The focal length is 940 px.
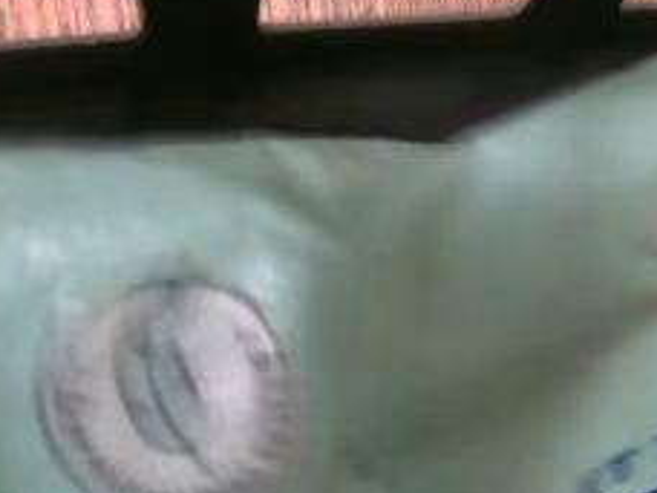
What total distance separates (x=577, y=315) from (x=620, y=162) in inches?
0.48

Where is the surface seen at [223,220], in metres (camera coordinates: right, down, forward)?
(-0.007, -0.002, 0.067)

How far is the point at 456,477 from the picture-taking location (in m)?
0.068

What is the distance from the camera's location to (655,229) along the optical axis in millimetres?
70

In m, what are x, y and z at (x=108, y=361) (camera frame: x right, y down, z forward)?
(-0.015, 0.008, 0.064)

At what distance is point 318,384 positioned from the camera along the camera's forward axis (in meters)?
0.067

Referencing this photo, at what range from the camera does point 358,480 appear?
0.221 ft

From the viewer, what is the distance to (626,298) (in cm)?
7.0

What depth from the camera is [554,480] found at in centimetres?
6.8

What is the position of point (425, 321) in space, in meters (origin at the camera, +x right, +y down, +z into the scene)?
(0.007, 0.006, 0.069)

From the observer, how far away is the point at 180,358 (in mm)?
65

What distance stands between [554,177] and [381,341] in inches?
0.71

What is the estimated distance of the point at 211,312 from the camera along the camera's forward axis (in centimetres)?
6.5

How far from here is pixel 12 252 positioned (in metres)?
0.064
